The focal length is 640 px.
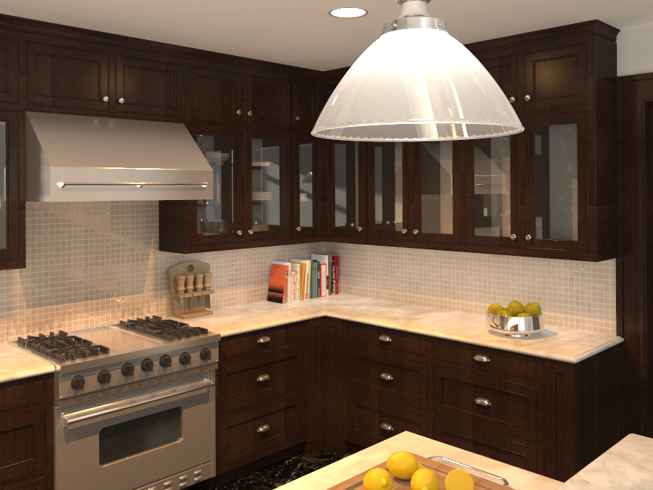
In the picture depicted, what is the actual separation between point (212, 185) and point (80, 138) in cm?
76

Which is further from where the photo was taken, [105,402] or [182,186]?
[182,186]

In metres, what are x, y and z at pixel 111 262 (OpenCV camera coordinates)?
(-1.30, 0.10, 3.86)

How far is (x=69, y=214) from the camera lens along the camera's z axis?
12.0 feet

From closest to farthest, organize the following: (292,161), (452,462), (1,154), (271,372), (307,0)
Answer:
(452,462) < (307,0) < (1,154) < (271,372) < (292,161)

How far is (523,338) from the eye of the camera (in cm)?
354

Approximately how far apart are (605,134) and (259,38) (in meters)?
1.97

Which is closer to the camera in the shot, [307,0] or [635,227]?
[307,0]

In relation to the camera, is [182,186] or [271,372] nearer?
[182,186]

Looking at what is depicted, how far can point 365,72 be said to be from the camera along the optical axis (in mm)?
876

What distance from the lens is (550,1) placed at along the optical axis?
2902 millimetres

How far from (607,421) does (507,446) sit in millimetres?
558

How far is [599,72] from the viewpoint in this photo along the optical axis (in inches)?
130

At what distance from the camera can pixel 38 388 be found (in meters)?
3.01

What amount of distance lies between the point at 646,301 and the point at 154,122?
2899mm

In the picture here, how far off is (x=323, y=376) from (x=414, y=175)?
147 cm

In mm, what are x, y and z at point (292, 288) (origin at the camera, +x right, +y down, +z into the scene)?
(-250, 314, 4686)

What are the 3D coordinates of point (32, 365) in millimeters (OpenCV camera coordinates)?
(-1374, 561, 3038)

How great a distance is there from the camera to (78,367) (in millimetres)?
3063

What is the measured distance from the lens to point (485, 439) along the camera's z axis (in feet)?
11.7

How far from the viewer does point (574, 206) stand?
3.41m

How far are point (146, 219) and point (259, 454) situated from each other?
1597 mm

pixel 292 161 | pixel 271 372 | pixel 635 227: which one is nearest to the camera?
pixel 635 227
